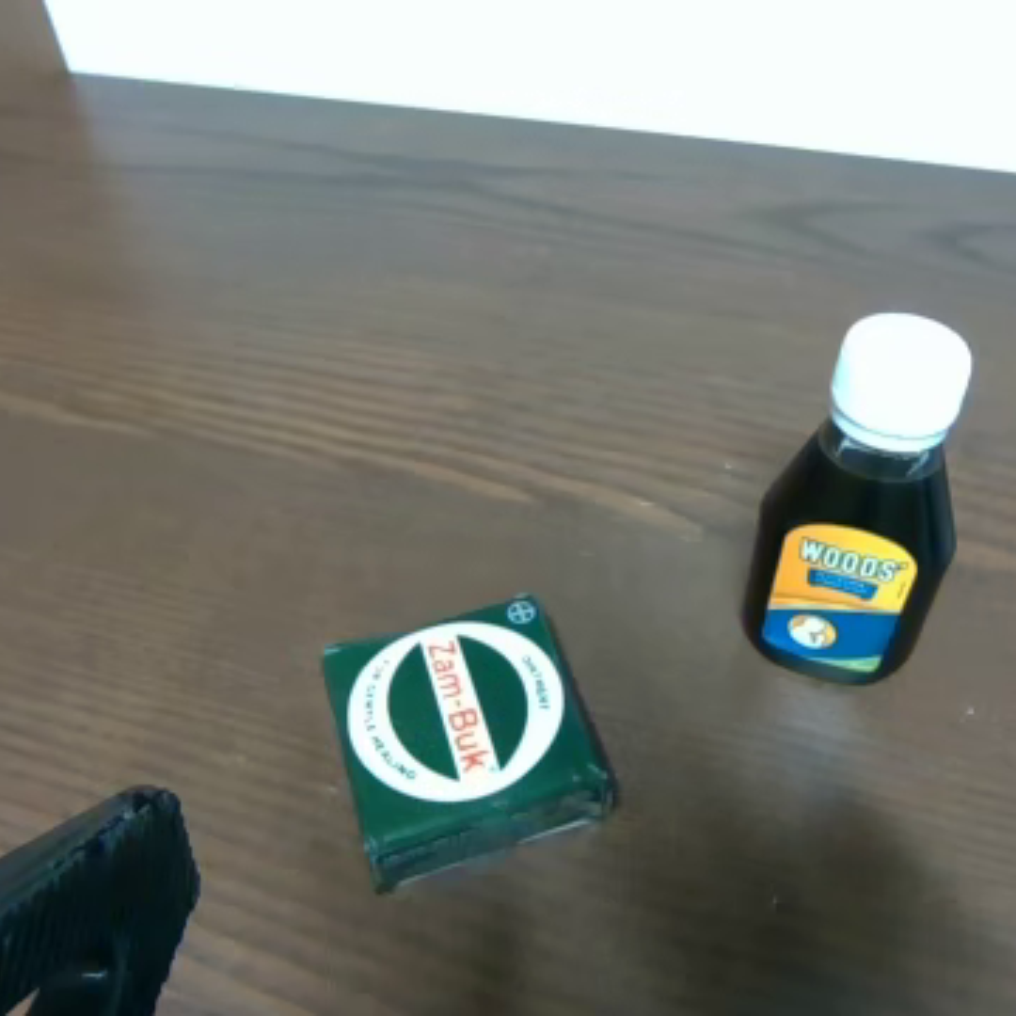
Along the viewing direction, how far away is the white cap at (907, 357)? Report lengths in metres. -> approximately 0.215 m
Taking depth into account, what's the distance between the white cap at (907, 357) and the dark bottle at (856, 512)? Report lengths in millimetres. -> approximately 43 mm
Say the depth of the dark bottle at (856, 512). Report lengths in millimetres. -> approximately 236 mm
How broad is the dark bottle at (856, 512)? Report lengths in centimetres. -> approximately 4.6 cm
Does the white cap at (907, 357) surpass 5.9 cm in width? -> no
